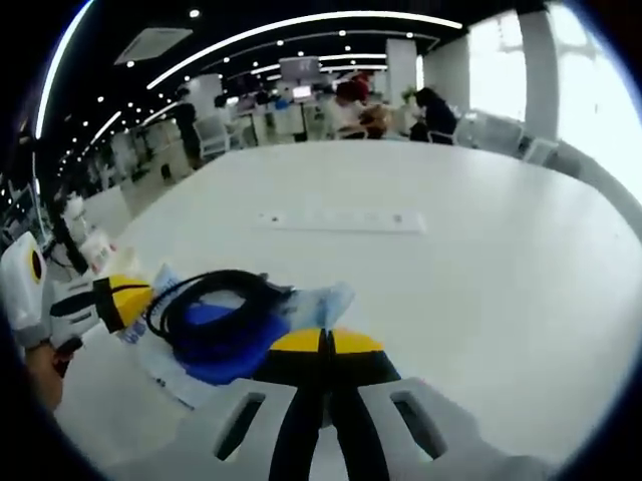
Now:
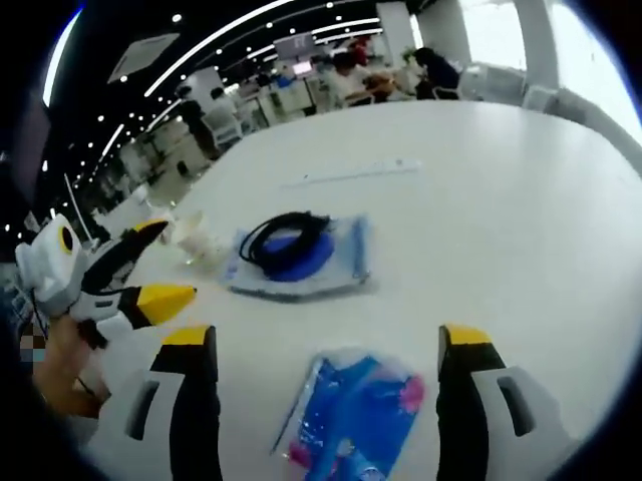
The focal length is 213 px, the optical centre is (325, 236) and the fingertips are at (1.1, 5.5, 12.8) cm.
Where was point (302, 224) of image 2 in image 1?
[248, 292]
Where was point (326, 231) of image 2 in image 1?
[282, 311]
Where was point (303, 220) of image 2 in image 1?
[250, 287]
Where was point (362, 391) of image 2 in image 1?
out of view
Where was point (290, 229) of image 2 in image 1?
[230, 295]
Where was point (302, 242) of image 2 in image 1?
[240, 319]
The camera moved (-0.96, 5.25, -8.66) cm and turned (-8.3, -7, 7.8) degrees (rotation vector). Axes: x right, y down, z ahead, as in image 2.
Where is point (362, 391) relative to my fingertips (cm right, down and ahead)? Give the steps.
In image 1: out of view, so can't triangulate
Depth by eye ≈ 13.4 cm
Right of the camera ≈ 2.9 cm
Down from the camera ≈ 12.3 cm
Offset = (right, down, depth) − fingertips = (2.9, 12.3, 13.4) − (1.1, 5.5, 12.8) = (1.8, 6.8, 0.6) cm
If I closed now, would that point be between the fingertips? no
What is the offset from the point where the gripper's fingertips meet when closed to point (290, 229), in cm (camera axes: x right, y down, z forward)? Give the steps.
In image 1: (230, 295)
Lens distortion: too large to triangulate
Depth by eye ≈ 31.5 cm
Right of the camera = (x − centre x) × depth / focal length = (290 − 325) × 31.5 / 213 = -5.2 cm
Down from the camera = (y − centre y) × depth / focal length = (229 − 236) × 31.5 / 213 = -1.0 cm
Offset = (right, down, depth) − fingertips = (-5.2, -1.0, 31.5) − (1.1, 5.5, 12.8) = (-6.3, -6.5, 18.7) cm
If I closed now, would that point be between the fingertips? no
